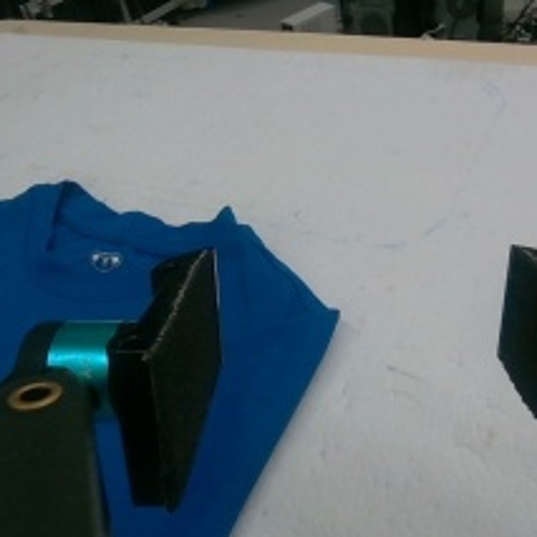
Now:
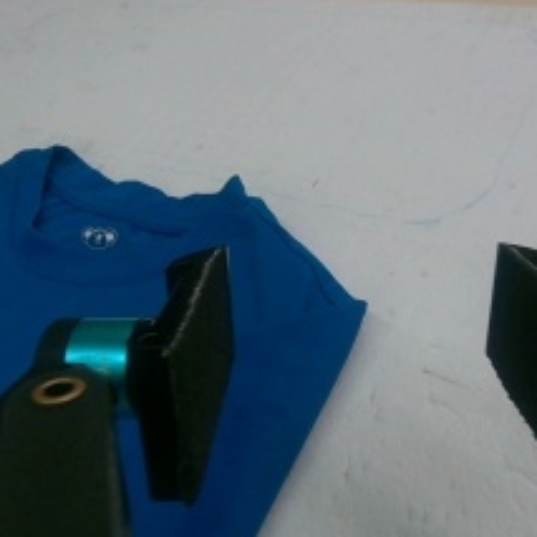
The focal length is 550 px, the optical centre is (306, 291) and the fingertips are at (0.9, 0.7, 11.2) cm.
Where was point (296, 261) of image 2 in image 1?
[280, 278]
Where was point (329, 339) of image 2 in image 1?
[306, 342]
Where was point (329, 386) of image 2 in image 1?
[306, 381]
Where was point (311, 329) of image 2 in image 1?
[292, 334]
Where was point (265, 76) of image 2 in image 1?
[254, 121]
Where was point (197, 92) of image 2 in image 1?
[193, 134]
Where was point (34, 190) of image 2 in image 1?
[45, 220]
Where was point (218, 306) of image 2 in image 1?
[203, 309]
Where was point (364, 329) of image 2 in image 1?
[337, 334]
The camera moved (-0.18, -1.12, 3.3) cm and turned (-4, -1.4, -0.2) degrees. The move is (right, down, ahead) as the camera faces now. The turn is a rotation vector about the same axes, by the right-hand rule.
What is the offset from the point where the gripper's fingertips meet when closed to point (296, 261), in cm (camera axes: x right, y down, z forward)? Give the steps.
Match in image 1: (280, 278)
Lens distortion: small
With the camera's turn undone = (280, 278) rotated by (4, 1.4, 0.2) degrees = (293, 239)
Shift in y = 239 - 261 = -22 px
Pixels from centre = 239 - 291 = -52 px
Depth = (focal length * move down - pixels from centre * move ahead) / shift = (550 * (-1.12) - (-52) * 3.3) / (-22) = (-616 - (-171.6)) / (-22) = -444.4 / (-22) = 20.2 cm
Right of the camera = (x - centre x) * depth / focal length = (296 - 306) * 20.2 / 550 = -0.4 cm
Down from the camera = (y - centre y) * depth / focal length = (261 - 291) * 20.2 / 550 = -1.1 cm
Offset = (right, down, depth) - fingertips = (-0.4, -1.1, 20.2) - (0.9, 0.7, 11.2) = (-1.3, -1.8, 9.0) cm
Between the fingers? no
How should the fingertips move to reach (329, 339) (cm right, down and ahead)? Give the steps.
Match in image 1: (306, 342)
Lens distortion: small
With the camera's turn undone = (306, 342) rotated by (4, 1.4, 0.2) degrees = (319, 303)
Shift in y = 303 - 339 = -36 px
Pixels from centre = 303 - 291 = 12 px
Depth = (focal length * move down - pixels from centre * move ahead) / shift = (550 * (-1.12) - 12 * 3.3) / (-36) = (-616 - 39.6) / (-36) = -655.6 / (-36) = 18.2 cm
Right of the camera = (x - centre x) * depth / focal length = (329 - 306) * 18.2 / 550 = 0.8 cm
Down from the camera = (y - centre y) * depth / focal length = (339 - 291) * 18.2 / 550 = 1.6 cm
Offset = (right, down, depth) - fingertips = (0.8, 1.6, 18.2) - (0.9, 0.7, 11.2) = (-0.1, 0.9, 7.0) cm
Between the fingers? no
